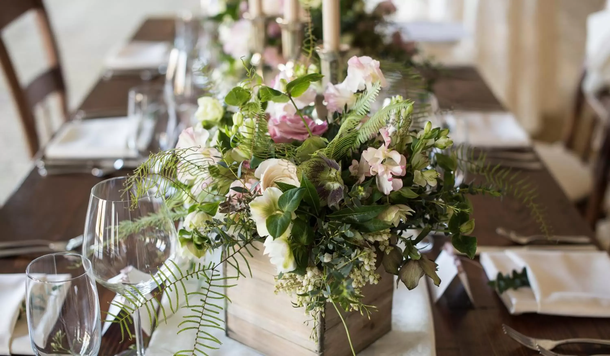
Estimate the distance that separates the candlestick holder at column 332, row 63 and the green leaf at column 357, row 213. Give it in metres. No need to be exact. Answer in a sentence.
From the candlestick holder at column 332, row 63 to the green leaf at column 357, row 213 it is 0.3 m.
What's the camera's distance to the white napkin at column 99, row 139 (metres)? No need to be exact. Answer in a sentence.
The white napkin at column 99, row 139 has a depth from the camera of 1.7 m.
If I'm looking through this camera, how far away is the green leaf at column 357, row 213 (metres)? No need to be exact. Answer in a sentence.
The scene depth at the green leaf at column 357, row 213 is 1.0 m.
